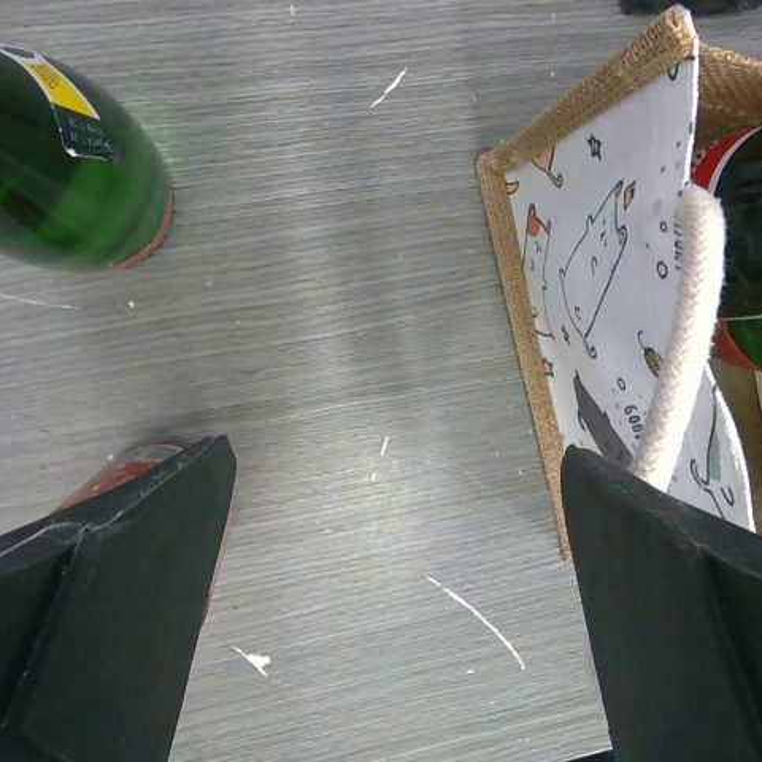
- tool tip to the bag at pixel (597, 286): 4.7 in
